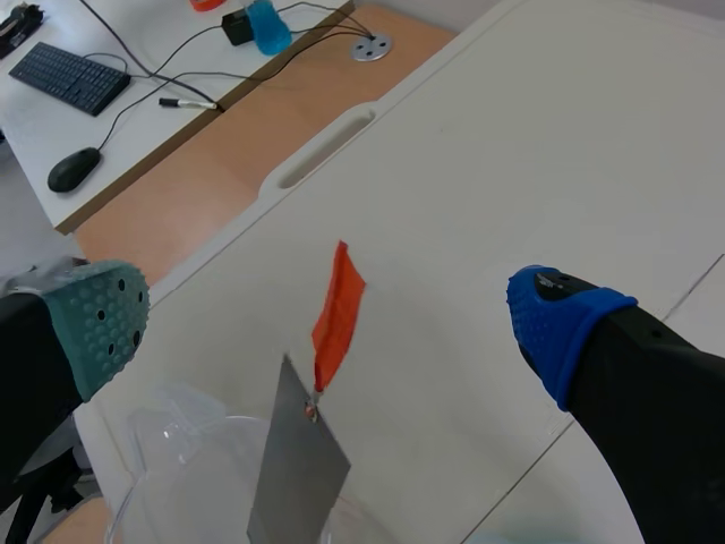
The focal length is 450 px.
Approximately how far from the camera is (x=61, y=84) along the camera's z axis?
0.95m

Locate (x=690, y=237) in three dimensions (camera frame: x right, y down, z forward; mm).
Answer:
(192, -19, 262)

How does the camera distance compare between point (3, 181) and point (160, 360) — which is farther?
point (3, 181)

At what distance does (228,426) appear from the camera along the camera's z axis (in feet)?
0.90

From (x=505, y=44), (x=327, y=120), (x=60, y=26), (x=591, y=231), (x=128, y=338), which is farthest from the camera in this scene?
(x=60, y=26)

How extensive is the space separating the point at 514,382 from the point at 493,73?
0.25 meters

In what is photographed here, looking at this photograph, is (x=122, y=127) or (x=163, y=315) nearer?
(x=163, y=315)

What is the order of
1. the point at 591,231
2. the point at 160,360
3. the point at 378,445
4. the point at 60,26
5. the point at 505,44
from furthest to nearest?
the point at 60,26 > the point at 505,44 > the point at 160,360 > the point at 591,231 > the point at 378,445

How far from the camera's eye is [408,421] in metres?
0.25

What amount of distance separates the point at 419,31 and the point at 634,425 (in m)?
0.82

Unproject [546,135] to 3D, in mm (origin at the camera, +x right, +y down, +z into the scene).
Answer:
(130, -98, 322)

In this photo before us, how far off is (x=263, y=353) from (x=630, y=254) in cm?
23.9

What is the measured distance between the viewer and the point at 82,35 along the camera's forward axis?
106.6cm

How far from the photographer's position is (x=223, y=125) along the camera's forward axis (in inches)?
30.62

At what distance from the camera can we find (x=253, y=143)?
733 millimetres

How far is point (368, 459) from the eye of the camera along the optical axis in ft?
0.81

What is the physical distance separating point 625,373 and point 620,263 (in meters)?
0.22

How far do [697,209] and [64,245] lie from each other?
2.10 meters

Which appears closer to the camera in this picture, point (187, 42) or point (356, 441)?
point (356, 441)

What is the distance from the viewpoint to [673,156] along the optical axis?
0.29 meters

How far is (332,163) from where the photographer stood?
35.5 centimetres

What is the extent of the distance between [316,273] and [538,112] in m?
0.21

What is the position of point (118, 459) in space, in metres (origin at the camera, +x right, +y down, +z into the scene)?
(-0.160, 0.122, 0.280)
